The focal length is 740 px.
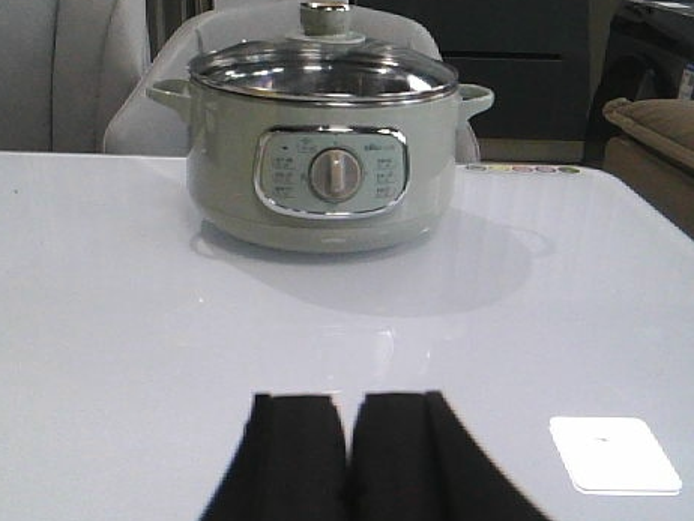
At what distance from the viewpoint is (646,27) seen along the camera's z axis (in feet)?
6.662

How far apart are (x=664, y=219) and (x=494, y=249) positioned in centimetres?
21.1

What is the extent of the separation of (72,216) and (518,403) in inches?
17.67

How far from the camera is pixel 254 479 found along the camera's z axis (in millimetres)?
98

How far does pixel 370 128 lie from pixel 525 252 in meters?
0.196

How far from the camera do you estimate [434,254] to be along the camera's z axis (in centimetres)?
64.8

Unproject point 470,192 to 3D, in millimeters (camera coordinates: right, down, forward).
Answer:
(134, -73, 802)

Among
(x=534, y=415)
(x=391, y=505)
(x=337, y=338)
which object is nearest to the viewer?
(x=391, y=505)

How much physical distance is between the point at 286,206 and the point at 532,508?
493 mm

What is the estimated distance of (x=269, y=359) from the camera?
0.483m

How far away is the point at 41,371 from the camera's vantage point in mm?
458

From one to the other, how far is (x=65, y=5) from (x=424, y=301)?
115.8cm

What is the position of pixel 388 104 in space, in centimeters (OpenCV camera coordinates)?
(3.2, -11.9, 56.3)

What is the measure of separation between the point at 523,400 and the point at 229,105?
0.308 m

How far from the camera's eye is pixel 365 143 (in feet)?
1.838

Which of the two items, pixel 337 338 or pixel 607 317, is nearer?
pixel 337 338

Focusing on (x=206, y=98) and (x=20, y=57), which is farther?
(x=20, y=57)

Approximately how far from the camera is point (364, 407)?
12.1 centimetres

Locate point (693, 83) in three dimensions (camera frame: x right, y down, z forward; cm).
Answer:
(81.5, -41.7, 175.6)

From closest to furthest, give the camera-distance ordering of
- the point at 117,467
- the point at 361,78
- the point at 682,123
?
1. the point at 117,467
2. the point at 361,78
3. the point at 682,123

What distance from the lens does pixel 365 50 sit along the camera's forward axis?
2.089 feet

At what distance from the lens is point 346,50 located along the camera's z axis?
2.062ft
